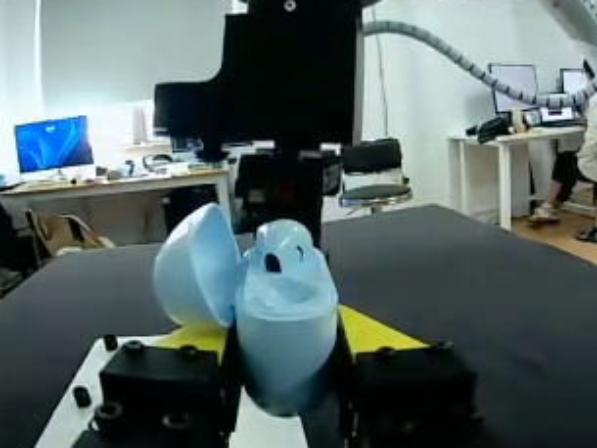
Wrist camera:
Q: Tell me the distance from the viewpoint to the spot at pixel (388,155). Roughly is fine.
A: roughly 2.0 m
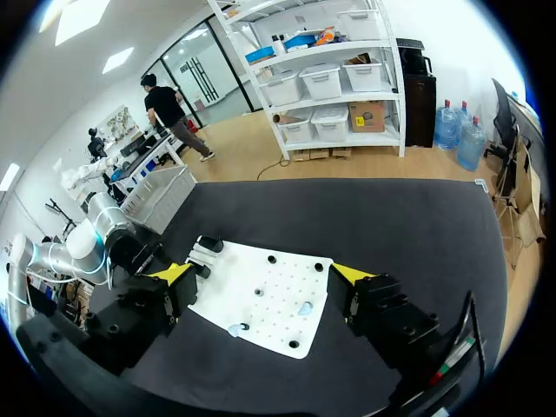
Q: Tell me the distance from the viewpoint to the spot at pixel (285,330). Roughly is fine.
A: roughly 0.2 m
